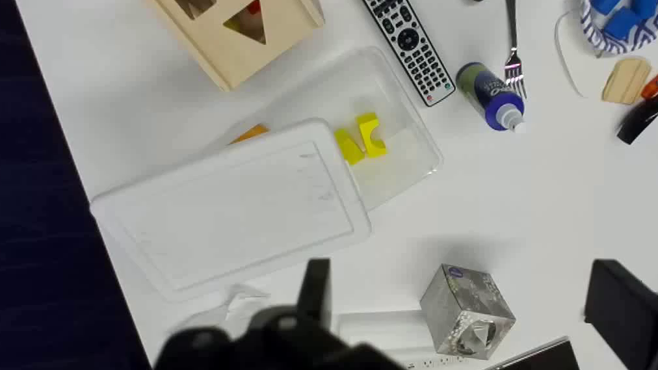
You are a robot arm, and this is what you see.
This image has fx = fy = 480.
With the gripper opened to 310mm, will the tissue box located at x=469, y=309 fit between the fingers? Answer yes or no. Answer: Yes.
Which one is less deep in the scene, the remote located at x=409, y=42 or the tissue box located at x=469, y=309? Answer: The remote sits closer.
